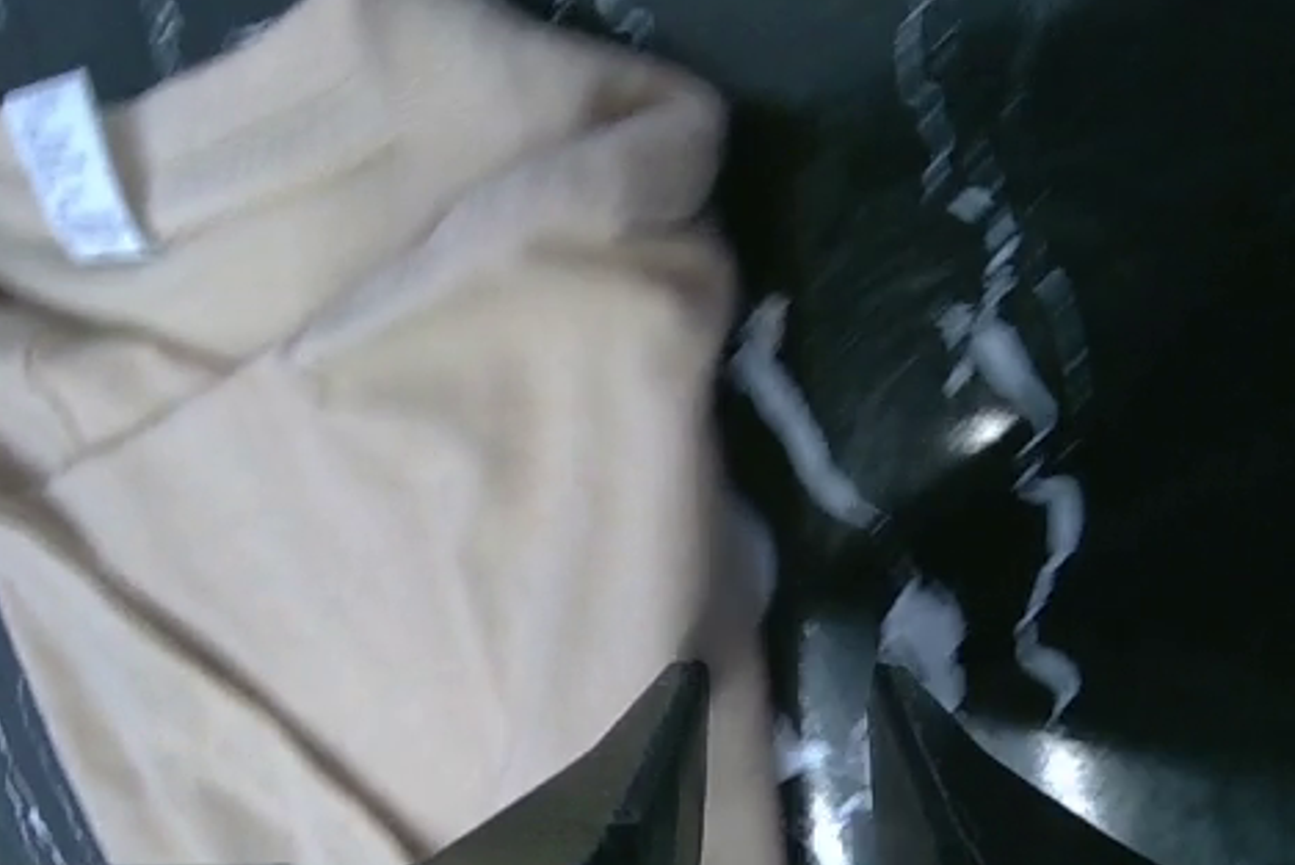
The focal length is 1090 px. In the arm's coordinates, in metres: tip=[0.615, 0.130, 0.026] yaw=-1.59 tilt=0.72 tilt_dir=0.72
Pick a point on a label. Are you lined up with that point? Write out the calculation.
Label: at (62, 169)
Spot straight below the gripper: (825, 652)
Error right in the image ≈ -0.152 m
Error up in the image ≈ 0.068 m
Image right, in the arm's axes = (cos(yaw), sin(yaw)) = (cos(-1.59), sin(-1.59)) = (-0.019, -1.000)
Image up, in the arm's axes = (-sin(yaw), cos(yaw)) = (1.000, -0.019)
Move = error right * image right + error up * image up = -0.152 * (-0.019, -1.000) + 0.068 * (1.000, -0.019) = (0.071, 0.151) m
Target = tip + move = (0.615, 0.130) + (0.071, 0.151) = (0.686, 0.281) m
Distance to move = sqrt(0.071^2 + 0.151^2) = 0.167 m
Lined up (within 0.02 m)? 0.167 >= 0.02, so no
